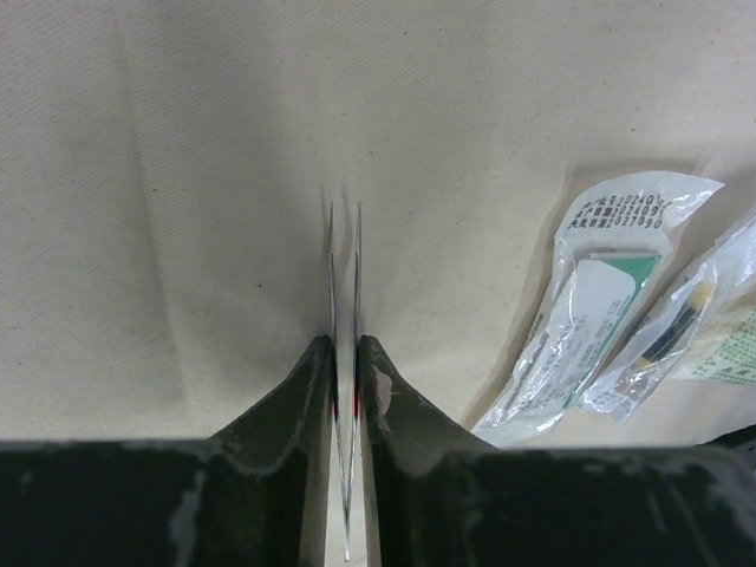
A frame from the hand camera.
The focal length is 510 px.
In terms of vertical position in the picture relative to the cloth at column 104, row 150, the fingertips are further down.
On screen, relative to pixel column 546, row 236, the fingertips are lower.
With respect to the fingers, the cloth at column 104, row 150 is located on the left.
